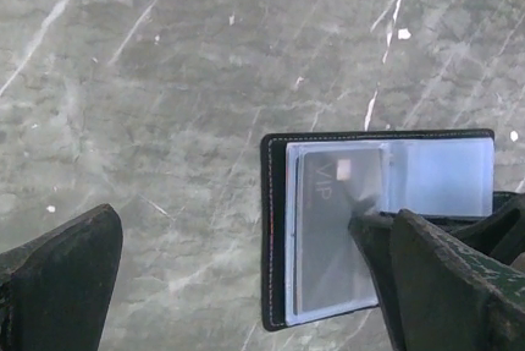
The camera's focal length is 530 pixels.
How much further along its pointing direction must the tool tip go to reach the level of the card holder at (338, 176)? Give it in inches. 3.7 in.
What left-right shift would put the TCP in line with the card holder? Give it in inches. Right by 1.6 in.
